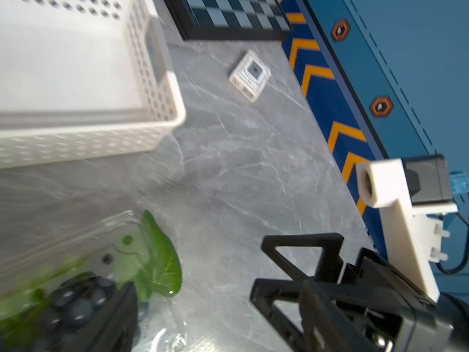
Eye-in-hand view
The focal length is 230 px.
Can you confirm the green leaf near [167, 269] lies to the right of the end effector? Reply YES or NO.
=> NO.
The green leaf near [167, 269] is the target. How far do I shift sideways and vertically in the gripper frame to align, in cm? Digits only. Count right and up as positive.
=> [-5.0, -9.2]
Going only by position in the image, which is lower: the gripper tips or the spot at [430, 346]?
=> The spot at [430, 346].
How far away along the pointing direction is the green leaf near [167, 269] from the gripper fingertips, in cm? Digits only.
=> 8.9
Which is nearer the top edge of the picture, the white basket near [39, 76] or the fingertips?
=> The white basket near [39, 76].
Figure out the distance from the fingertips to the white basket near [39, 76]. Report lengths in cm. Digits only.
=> 31.4
